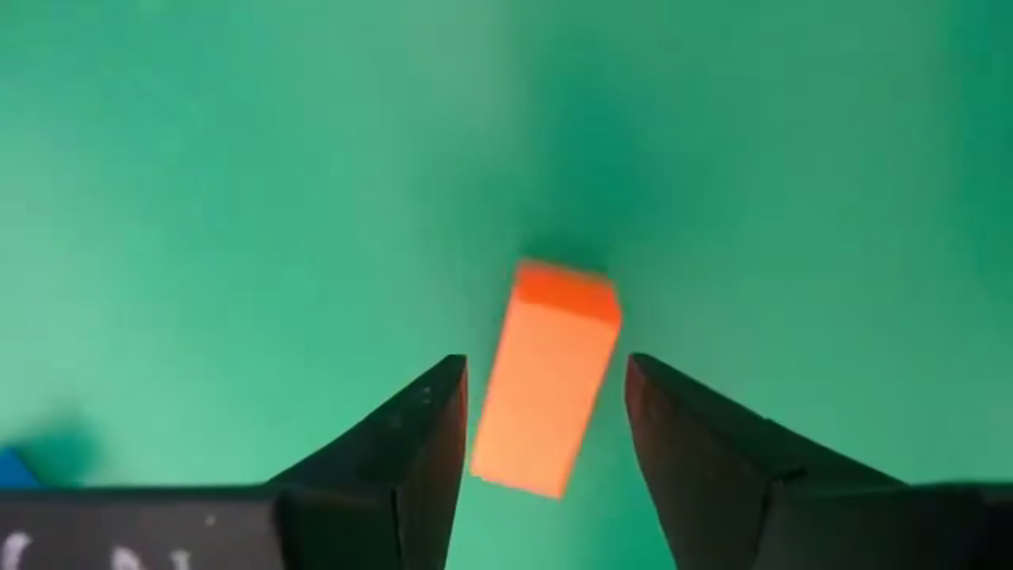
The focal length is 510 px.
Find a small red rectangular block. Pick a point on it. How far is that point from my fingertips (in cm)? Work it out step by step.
Where the fingertips would meet: pixel (558, 379), depth: about 11.0 cm
Small red rectangular block: pixel (545, 377), depth: about 12.9 cm
Forward = object depth - fingertip depth = 12.9 - 11.0 = 1.9 cm
Right of the fingertips: about -0.1 cm
Down from the fingertips: about 0.3 cm
Total distance = sqrt(forward^2 + right^2 + down^2) = sqrt(1.9^2 + (-0.1)^2 + 0.3^2) = 1.9 cm
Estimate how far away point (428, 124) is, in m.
0.143
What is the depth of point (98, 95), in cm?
15.1
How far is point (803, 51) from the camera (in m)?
0.126
